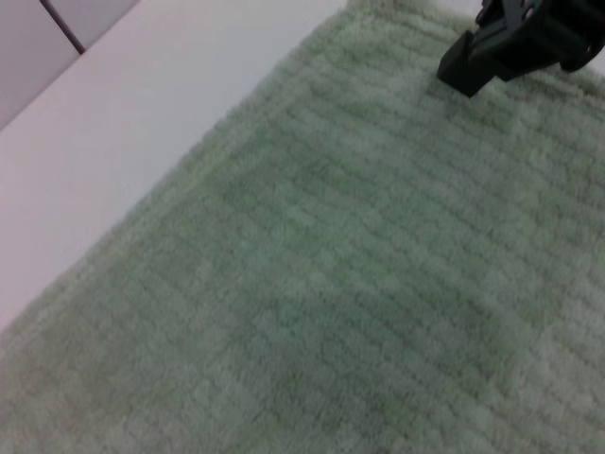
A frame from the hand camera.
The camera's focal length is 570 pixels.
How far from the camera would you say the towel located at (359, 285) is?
I'd say 235 mm.

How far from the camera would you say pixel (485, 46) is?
I'd say 224 mm.

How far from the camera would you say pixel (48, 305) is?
I'd say 264 mm.

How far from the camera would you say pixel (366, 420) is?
I'd say 212 mm.

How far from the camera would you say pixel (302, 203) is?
I'd say 258 mm.

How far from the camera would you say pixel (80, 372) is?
I'd say 245 mm.

